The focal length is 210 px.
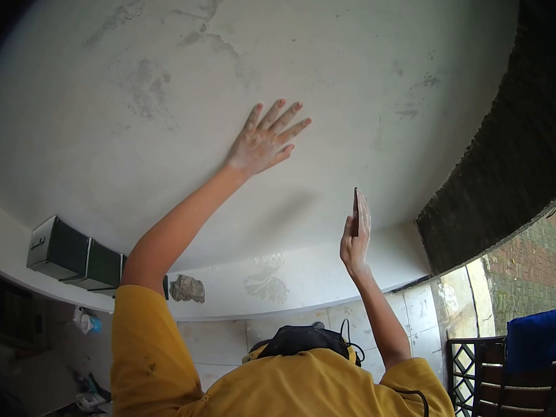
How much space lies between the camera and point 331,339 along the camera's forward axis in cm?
40.9

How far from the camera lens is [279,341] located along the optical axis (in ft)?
1.37

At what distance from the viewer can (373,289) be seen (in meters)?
0.40

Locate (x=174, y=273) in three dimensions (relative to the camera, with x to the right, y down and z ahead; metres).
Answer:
(-0.569, 0.350, 1.042)

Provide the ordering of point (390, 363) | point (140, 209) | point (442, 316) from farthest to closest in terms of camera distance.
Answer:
point (442, 316), point (140, 209), point (390, 363)

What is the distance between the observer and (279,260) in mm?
1025

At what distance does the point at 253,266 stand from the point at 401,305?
1133mm

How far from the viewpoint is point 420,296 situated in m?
1.25

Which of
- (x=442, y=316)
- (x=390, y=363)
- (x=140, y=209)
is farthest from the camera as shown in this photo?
(x=442, y=316)

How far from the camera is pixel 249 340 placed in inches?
51.52

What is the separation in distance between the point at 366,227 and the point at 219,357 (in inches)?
57.91

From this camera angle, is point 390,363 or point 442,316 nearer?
point 390,363

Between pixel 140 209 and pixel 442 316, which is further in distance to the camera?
pixel 442 316

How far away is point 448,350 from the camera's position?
3.236 feet

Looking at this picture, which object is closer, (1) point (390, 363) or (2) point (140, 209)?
(1) point (390, 363)

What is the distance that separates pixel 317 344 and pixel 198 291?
2.483 feet

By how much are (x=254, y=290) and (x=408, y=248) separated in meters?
0.86

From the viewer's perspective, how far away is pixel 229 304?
3.085ft

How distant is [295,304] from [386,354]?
594 millimetres

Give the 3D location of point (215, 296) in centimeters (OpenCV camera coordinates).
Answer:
(-31.1, 43.4, 96.4)

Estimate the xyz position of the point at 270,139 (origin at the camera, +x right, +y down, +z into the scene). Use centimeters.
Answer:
(-1.5, -12.9, 38.5)

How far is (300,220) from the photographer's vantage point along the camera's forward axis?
0.80 meters

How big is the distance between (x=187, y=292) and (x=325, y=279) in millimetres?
688
